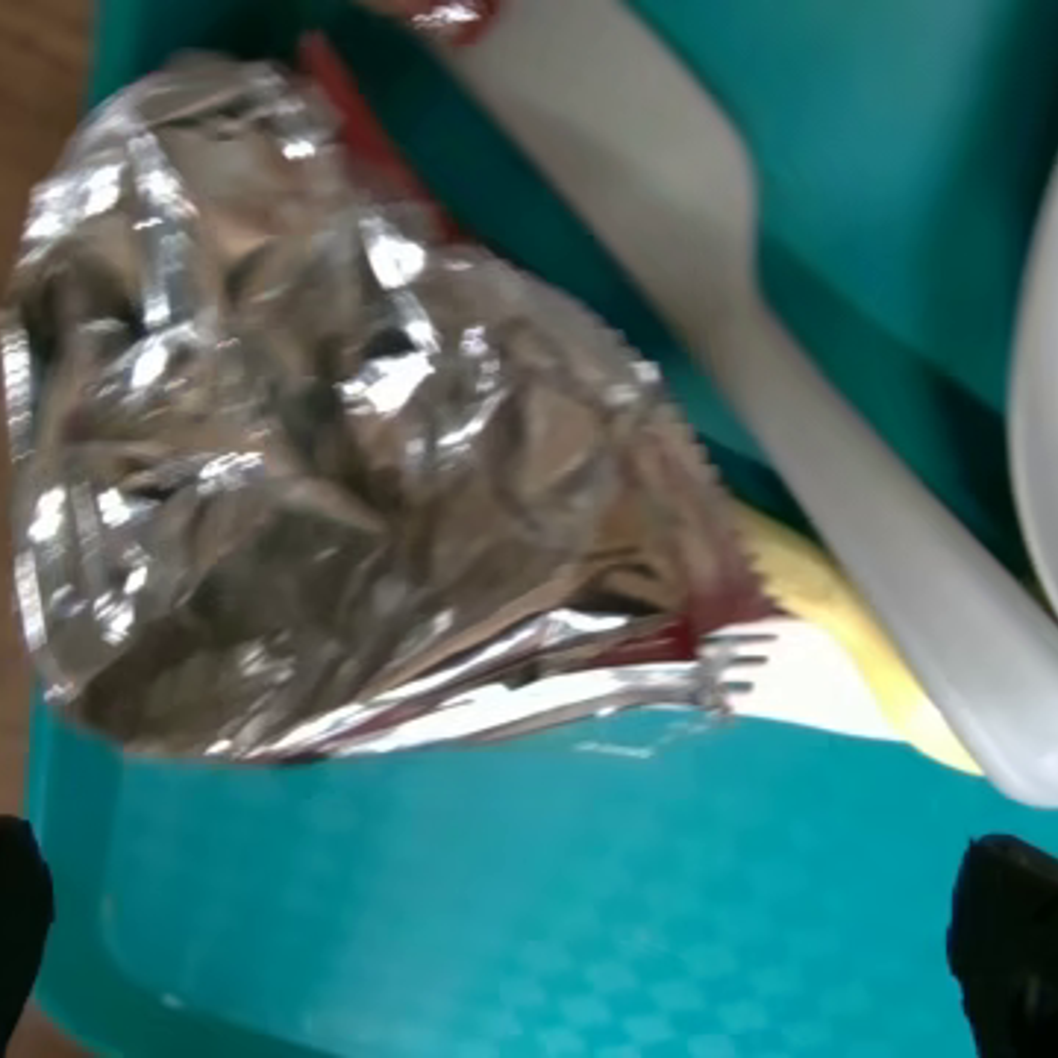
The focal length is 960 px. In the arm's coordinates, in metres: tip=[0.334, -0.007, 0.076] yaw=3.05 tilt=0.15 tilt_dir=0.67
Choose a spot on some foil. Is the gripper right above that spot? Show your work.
Foil: at (254, 298)
Spot straight below the gripper: (523, 675)
Error right in the image ~ -0.033 m
Error up in the image ~ 0.043 m
Image right, in the arm's axes = (cos(yaw), sin(yaw)) = (cos(3.05), sin(3.05)) = (-0.996, 0.091)
Image up, in the arm's axes = (-sin(yaw), cos(yaw)) = (-0.091, -0.996)
Move = error right * image right + error up * image up = -0.033 * (-0.996, 0.091) + 0.043 * (-0.091, -0.996) = (0.029, -0.046) m
Goal = tip + move = (0.334, -0.007) + (0.029, -0.046) = (0.363, -0.053) m
Distance to move = sqrt(0.029**2 + (-0.046)**2) = 0.054 m
Lined up (within 0.02 m)? 0.054 >= 0.02, so no
